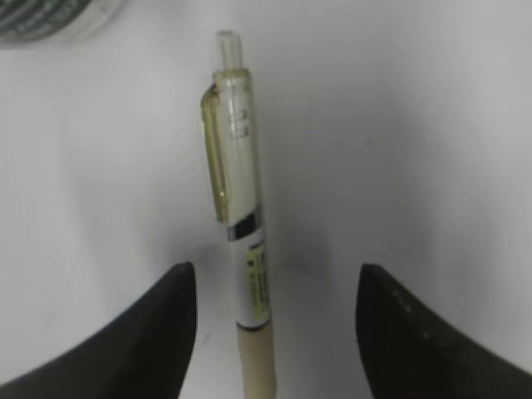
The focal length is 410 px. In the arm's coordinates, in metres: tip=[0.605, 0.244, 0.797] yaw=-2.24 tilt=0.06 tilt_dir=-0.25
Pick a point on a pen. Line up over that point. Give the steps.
Pen: pixel (242, 216)
Going straight down, the gripper lands at: (274, 259)
Offset right in the image ≈ -0.011 m
Offset up in the image ≈ 0.018 m
Image right, in the arm's axes = (cos(yaw), sin(yaw)) = (cos(-2.24), sin(-2.24)) = (-0.620, -0.784)
Image up, in the arm's axes = (-sin(yaw), cos(yaw)) = (0.784, -0.620)
Move = offset right * image right + offset up * image up = -0.011 * (-0.620, -0.784) + 0.018 * (0.784, -0.620) = (0.021, -0.003) m
Goal = tip + move = (0.605, 0.244) + (0.021, -0.003) = (0.626, 0.241) m
Length of the move = sqrt(0.021^2 + (-0.003)^2) = 0.021 m
Lined up before moving (within 0.02 m)? 0.021 >= 0.02, so no
